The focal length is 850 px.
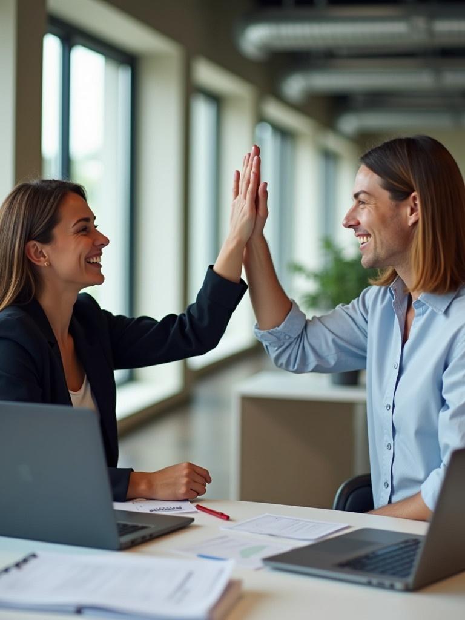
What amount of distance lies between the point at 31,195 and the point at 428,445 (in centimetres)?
123

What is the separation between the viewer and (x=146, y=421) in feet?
21.2

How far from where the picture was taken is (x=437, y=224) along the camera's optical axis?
2176 millimetres

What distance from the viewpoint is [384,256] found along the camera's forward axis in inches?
90.6

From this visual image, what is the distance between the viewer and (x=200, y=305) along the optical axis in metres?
2.39

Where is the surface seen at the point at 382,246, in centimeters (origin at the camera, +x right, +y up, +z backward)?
(40, 17, -229)

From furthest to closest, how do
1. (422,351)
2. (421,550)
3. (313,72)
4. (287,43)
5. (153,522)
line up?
(313,72) > (287,43) > (422,351) > (153,522) > (421,550)

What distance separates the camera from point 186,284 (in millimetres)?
7320

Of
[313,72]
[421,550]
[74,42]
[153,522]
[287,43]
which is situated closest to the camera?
[421,550]

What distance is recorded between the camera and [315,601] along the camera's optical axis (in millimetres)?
1359

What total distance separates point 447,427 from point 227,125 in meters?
7.83

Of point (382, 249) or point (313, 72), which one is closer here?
point (382, 249)

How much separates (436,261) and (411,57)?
9.29 metres

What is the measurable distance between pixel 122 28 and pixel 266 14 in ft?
5.39

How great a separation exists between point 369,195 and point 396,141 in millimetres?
159

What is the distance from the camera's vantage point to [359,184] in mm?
2334

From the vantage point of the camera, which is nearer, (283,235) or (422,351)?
(422,351)

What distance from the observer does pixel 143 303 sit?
7.30 m

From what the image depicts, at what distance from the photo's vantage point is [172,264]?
23.6 feet

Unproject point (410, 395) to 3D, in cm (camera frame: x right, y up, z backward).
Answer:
(45, -22, -215)

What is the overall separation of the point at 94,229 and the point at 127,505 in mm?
858

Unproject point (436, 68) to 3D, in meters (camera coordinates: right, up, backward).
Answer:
(2.16, 2.56, -9.05)

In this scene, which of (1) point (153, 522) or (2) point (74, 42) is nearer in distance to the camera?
(1) point (153, 522)
